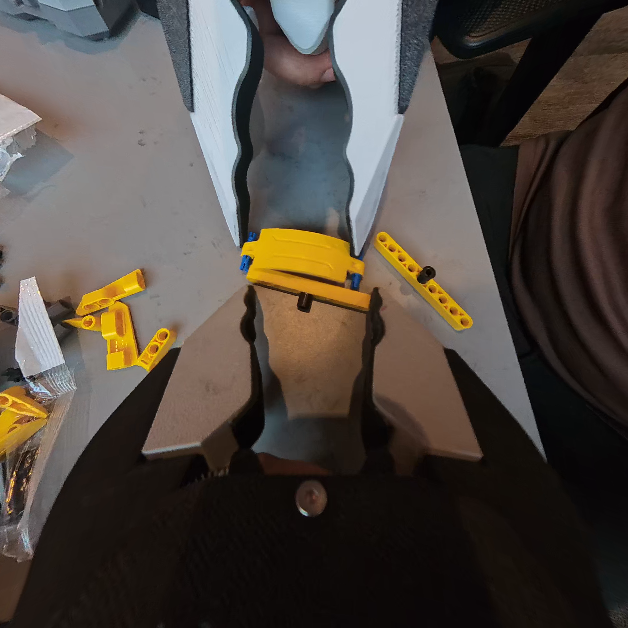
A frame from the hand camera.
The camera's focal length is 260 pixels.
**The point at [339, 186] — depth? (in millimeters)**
169

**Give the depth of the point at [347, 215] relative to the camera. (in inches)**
5.2

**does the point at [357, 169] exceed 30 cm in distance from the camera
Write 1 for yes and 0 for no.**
0

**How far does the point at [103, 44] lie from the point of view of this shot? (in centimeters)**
19.4

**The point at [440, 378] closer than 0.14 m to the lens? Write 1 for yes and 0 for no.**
1

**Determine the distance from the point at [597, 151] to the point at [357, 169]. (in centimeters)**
20.8

